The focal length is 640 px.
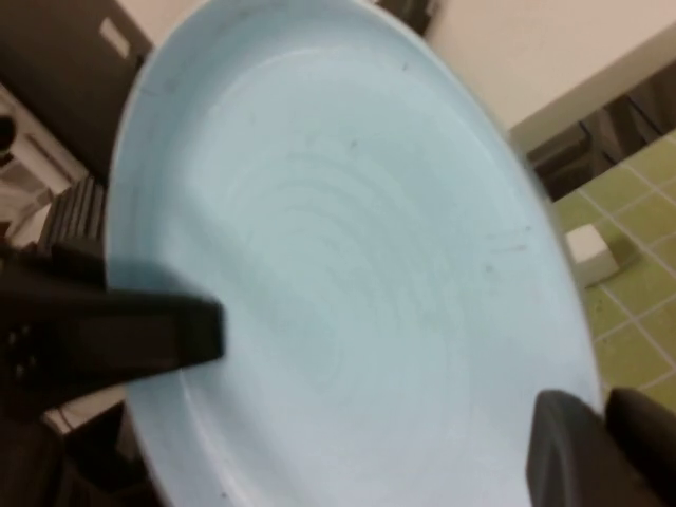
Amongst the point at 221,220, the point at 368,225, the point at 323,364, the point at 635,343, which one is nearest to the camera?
the point at 368,225

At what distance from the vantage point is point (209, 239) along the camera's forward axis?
0.216 meters

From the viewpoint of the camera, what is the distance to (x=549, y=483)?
4.14 inches

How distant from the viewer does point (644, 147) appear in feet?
1.921

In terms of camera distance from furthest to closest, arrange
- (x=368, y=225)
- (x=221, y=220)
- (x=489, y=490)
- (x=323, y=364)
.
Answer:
(x=221, y=220)
(x=323, y=364)
(x=368, y=225)
(x=489, y=490)

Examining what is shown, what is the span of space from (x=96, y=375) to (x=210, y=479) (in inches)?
2.08

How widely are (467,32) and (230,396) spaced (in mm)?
534

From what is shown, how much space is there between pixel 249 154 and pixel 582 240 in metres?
0.347

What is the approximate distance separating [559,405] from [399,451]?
0.222 feet

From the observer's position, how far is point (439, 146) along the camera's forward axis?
14.4 cm

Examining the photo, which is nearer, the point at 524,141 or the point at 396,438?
the point at 396,438

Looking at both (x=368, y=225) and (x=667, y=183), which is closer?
(x=368, y=225)

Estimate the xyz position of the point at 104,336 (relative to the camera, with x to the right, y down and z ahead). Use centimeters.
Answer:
(-7.8, 2.3, 21.7)

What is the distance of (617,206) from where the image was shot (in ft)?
1.683

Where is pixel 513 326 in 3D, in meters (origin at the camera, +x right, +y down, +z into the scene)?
(0.037, 0.012, 0.134)

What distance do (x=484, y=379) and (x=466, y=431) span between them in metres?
0.015

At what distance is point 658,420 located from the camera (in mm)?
101

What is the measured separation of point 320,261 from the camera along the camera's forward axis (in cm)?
18.1

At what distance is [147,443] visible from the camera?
230mm

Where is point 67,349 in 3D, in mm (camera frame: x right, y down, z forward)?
(-90, 27, 217)

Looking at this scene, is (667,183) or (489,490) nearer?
(489,490)

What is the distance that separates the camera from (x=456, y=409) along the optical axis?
15.2 cm

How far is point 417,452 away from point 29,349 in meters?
0.138
